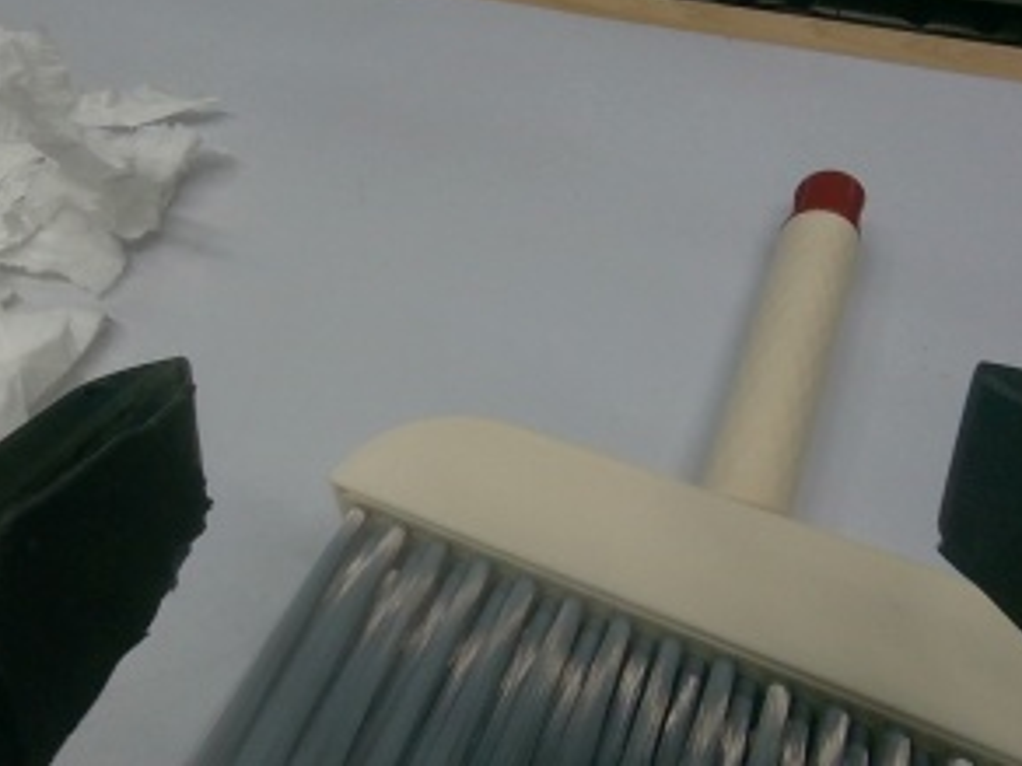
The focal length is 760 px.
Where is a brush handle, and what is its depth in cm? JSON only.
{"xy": [785, 365], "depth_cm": 19.9}
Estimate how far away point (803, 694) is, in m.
0.13
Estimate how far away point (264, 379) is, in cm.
21.2
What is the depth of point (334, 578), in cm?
15.3
